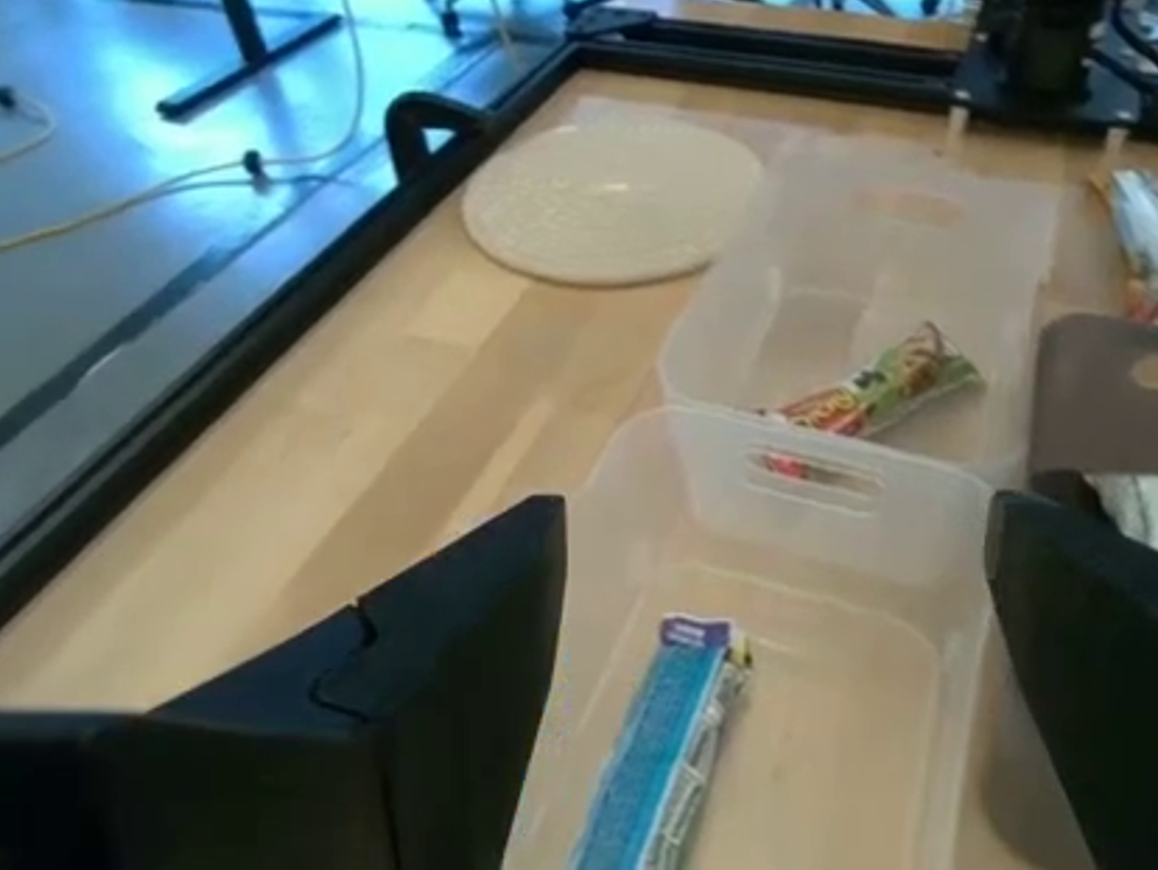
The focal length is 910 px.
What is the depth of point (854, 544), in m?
0.357
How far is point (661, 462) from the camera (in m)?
0.362
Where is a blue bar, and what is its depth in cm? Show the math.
Pixel: (667, 731)
Edges: (620, 734), (712, 768)
Size in the image = sqrt((712 - 620)^2 + (768 - 734)^2) = 98 px
Physical size: about 3.3 cm
Depth = focal length * physical size / size in the image = 910 * 3.3 / 98 = 30.6 cm
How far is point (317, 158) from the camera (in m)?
2.695
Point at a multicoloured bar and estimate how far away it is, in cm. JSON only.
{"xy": [868, 390], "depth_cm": 42.8}
